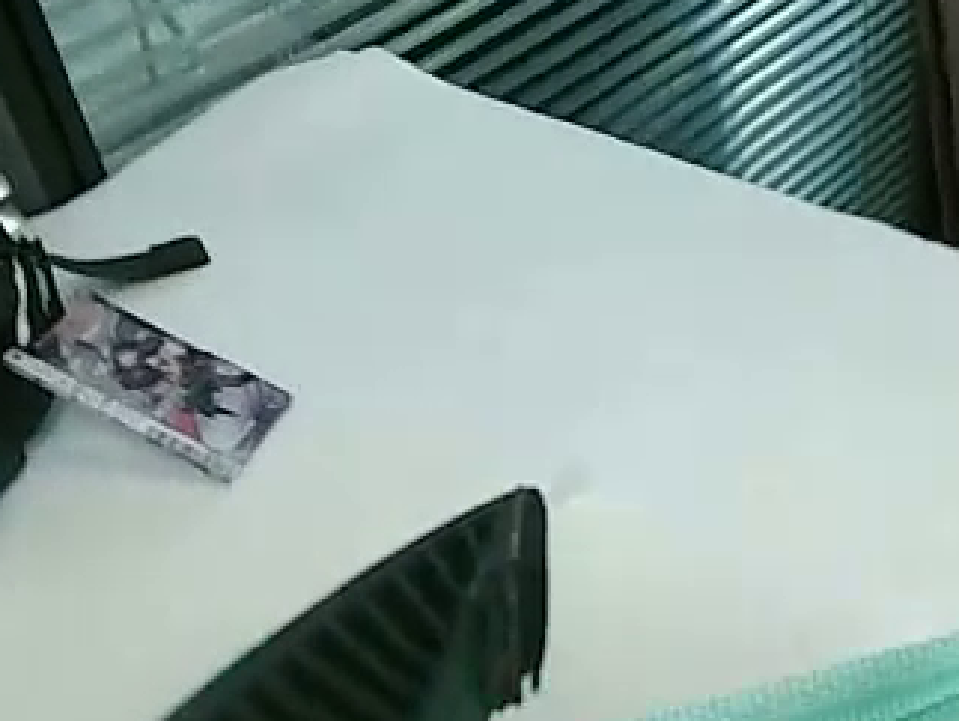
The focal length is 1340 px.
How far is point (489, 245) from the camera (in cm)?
60.7
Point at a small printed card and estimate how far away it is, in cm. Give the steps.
Position in the image: (177, 394)
Endpoints: (49, 329), (264, 440)
Size in pixels = √((264 - 49)² + (440 - 329)²) = 242 px
True size ≈ 9.9 cm
Distance from the camera = focal length · true size / size in pixels = 1340 · 9.9 / 242 = 54.8 cm
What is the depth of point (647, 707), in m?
0.412
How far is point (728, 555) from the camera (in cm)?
45.4
